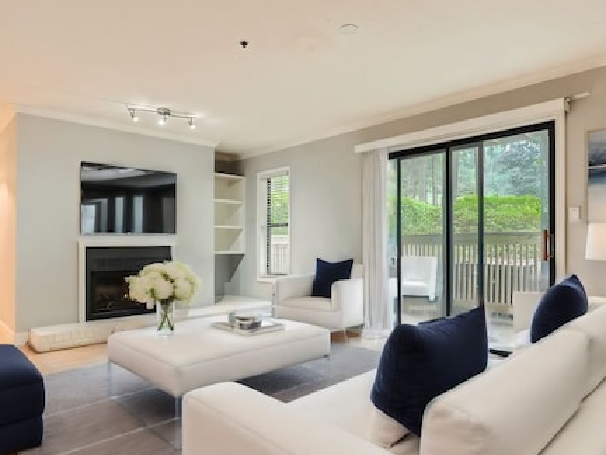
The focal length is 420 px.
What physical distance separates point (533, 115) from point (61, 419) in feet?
13.6

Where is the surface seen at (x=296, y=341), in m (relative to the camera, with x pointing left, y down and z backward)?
(0.05, 0.78, -2.83)

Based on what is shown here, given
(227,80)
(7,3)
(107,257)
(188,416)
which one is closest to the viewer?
(188,416)

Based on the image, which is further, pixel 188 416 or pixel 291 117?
pixel 291 117

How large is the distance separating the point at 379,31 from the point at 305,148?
114 inches

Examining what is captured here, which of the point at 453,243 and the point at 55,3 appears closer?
the point at 55,3

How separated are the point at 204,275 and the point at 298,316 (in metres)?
1.74

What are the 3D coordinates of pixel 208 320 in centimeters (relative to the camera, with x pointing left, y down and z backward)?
(76, 75, -331)

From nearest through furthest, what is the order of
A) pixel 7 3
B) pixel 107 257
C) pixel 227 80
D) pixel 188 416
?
pixel 188 416
pixel 7 3
pixel 227 80
pixel 107 257

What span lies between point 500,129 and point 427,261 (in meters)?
1.44

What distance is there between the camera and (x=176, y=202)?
533 cm

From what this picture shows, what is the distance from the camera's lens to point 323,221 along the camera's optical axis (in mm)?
5452

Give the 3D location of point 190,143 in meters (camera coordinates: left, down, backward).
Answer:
(1.51, -1.10, -5.56)

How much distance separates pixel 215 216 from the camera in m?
6.51

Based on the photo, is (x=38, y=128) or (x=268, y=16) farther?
(x=38, y=128)

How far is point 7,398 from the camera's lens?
6.47ft

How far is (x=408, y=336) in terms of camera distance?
112 cm

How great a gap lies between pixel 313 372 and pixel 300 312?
1156 mm

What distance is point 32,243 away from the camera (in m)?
4.17

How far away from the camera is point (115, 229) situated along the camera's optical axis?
4.75 meters

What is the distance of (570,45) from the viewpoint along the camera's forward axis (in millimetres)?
3191

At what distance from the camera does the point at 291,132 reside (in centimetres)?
550

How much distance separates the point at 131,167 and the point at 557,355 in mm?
4789
